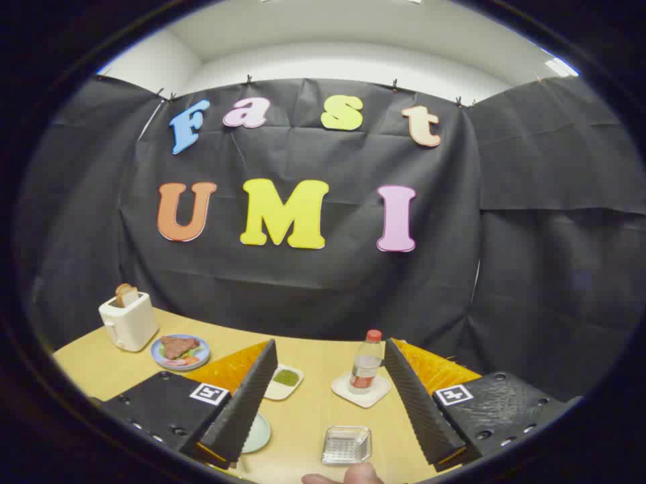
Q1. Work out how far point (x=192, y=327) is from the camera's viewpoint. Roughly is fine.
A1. About 26 inches.

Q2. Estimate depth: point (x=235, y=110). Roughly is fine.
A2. About 32 inches.

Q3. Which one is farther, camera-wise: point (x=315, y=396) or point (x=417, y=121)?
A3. Point (x=417, y=121).

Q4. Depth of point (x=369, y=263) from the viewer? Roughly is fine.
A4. About 33 inches.

